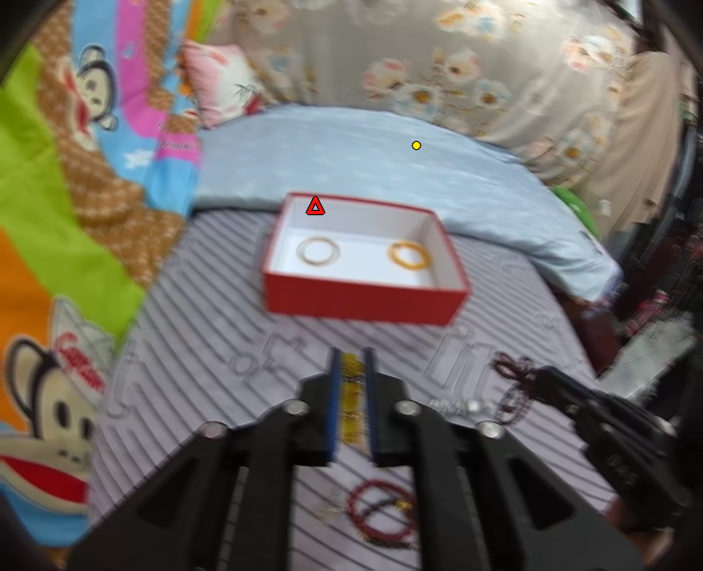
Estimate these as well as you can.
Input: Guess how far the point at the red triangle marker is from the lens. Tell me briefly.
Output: Somewhere near 39.8 cm.
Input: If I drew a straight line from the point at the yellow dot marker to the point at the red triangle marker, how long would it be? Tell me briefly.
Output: Just about 62.1 cm.
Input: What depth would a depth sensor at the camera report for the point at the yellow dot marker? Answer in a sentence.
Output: I'd say 82.4 cm.
